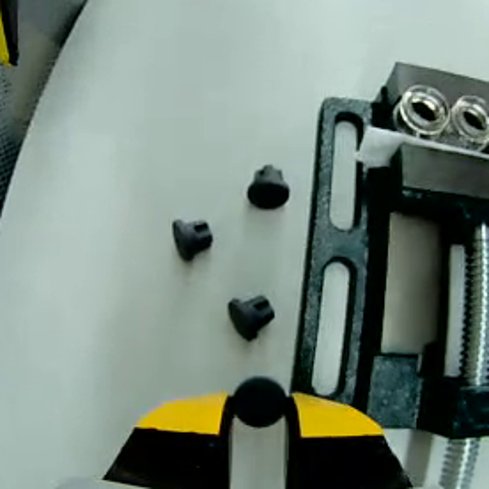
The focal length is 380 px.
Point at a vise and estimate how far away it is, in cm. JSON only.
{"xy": [472, 194], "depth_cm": 12.8}
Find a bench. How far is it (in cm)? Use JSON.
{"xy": [199, 32], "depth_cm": 21.4}
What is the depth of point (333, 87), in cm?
19.5
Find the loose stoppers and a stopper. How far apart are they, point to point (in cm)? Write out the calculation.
Loose stoppers: pixel (250, 318), depth ~ 15.1 cm
Stopper: pixel (259, 397), depth ~ 11.3 cm
Offset across the image ~ 1.7 cm
Depth offset = 15.1 - 11.3 = 3.8 cm
Total distance = sqrt(offset across the image**2 + depth offset**2) = sqrt(1.7**2 + 3.8**2) = 4.2 cm
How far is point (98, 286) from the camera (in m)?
0.172
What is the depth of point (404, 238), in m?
0.144
